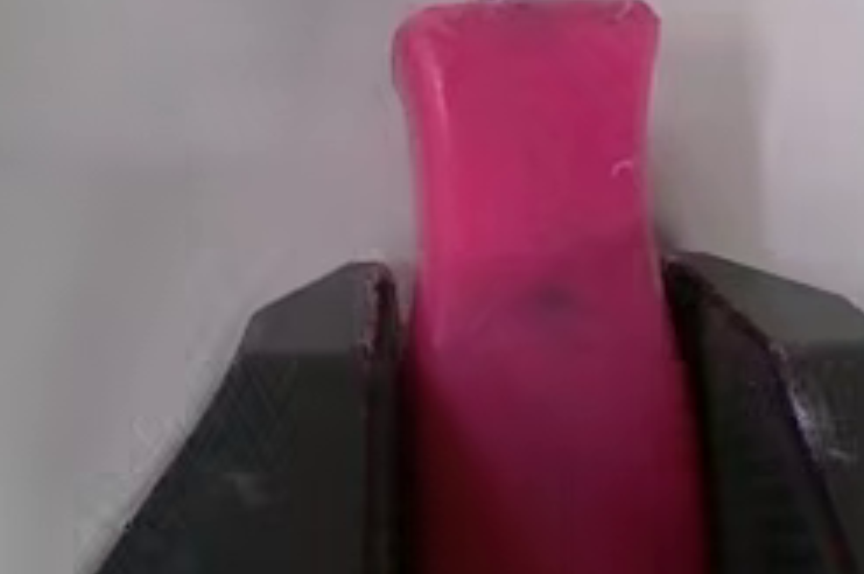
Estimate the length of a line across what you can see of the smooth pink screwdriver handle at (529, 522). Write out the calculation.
Physical span ≈ 1.8 cm
Edge pixels: (412, 532), (702, 509)
Span in the image = √((702 − 412)² + (532 − 509)²) = 291 px
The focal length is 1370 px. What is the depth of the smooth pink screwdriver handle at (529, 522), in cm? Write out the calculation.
Depth = focal length × physical span ÷ span in the image = 1370 × 1.8 ÷ 291 = 8.5 cm
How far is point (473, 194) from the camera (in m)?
0.088
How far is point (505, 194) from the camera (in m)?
0.088
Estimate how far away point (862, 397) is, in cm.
7.3
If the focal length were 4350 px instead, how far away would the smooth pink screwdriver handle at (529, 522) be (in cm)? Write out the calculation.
Depth = focal length × physical span ÷ span in the image = 4350 × 1.8 ÷ 291 = 26.9 cm
